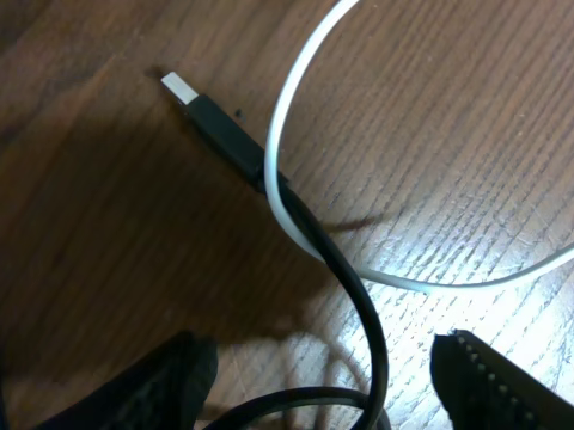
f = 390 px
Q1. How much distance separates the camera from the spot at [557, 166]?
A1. Around 12.9 centimetres

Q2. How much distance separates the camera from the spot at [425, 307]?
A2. Around 13.1 centimetres

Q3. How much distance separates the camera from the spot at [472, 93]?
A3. Around 12.5 centimetres

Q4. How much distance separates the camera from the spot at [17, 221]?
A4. Around 12.0 centimetres

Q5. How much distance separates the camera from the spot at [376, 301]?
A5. Around 13.0 centimetres

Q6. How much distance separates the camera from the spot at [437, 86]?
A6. Around 12.4 centimetres

